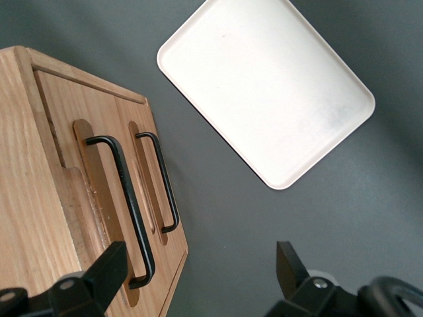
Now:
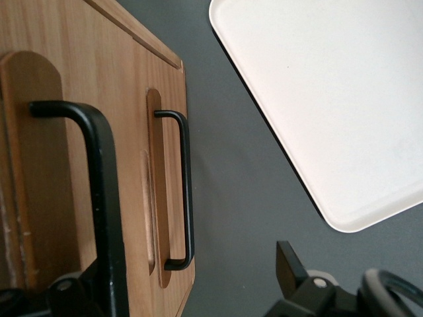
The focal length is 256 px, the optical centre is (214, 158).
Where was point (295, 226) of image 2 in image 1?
[249, 194]
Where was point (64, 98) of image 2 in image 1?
[93, 135]
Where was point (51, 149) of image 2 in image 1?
[95, 158]
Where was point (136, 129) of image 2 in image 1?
[127, 147]
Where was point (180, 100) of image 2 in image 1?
[150, 124]
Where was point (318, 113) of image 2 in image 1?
[245, 114]
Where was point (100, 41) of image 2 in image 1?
[100, 104]
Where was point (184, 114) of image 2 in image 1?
[155, 133]
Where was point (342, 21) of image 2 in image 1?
[244, 52]
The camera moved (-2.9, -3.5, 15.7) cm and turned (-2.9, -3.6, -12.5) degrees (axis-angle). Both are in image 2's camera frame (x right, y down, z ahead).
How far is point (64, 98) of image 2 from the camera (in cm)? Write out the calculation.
In image 1: (93, 135)
Lens distortion: small
With the camera's turn undone = (93, 135) rotated by (2.9, 3.6, 12.5) degrees = (120, 99)
Parallax in x = 120 − 64 = 56 px
Pixels from centre = 120 − 214 = -94 px
Depth = (focal length × move right − pixels from centre × move ahead) / parallax = (256 × (-2.9) − (-94) × 15.7) / 56 = (-742.4 − (-1475.8)) / 56 = 733.4 / 56 = 13.1 cm
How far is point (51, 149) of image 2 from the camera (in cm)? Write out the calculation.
In image 1: (95, 158)
Lens distortion: small
With the camera's turn undone = (95, 158) rotated by (2.9, 3.6, 12.5) degrees = (118, 122)
Parallax in x = 118 − 51 = 67 px
Pixels from centre = 118 − 214 = -96 px
Depth = (focal length × move right − pixels from centre × move ahead) / parallax = (256 × (-2.9) − (-96) × 15.7) / 67 = (-742.4 − (-1507.2)) / 67 = 764.8 / 67 = 11.4 cm
